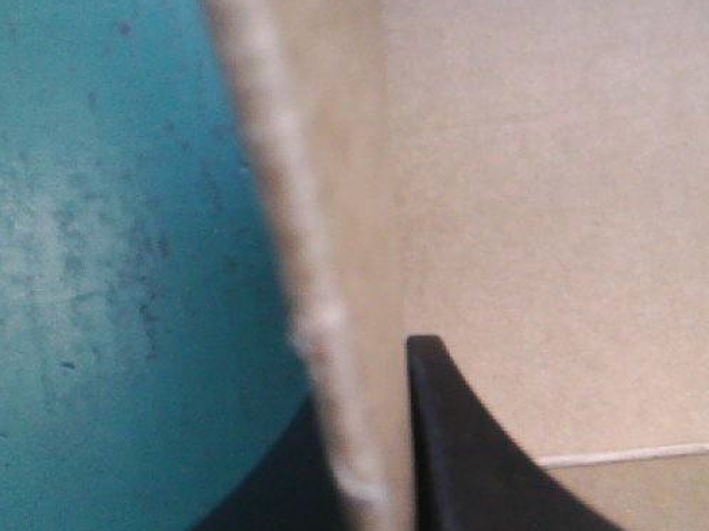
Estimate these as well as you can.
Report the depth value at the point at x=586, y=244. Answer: I'd estimate 20 cm.
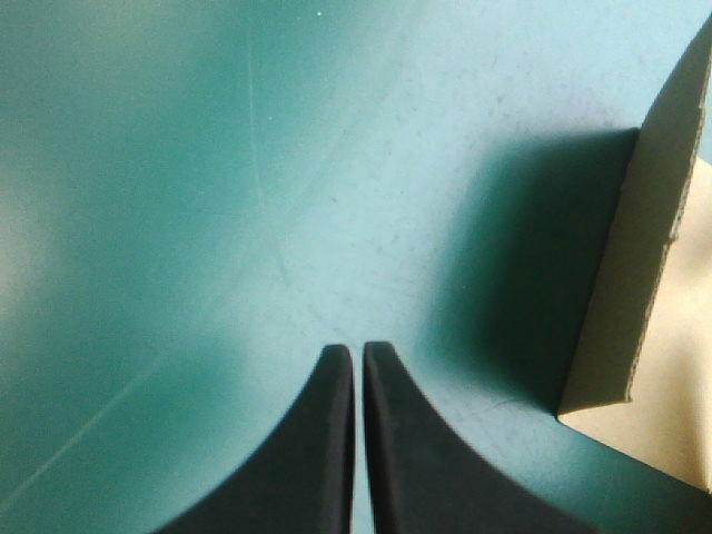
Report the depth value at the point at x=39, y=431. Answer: I'd estimate 20 cm.
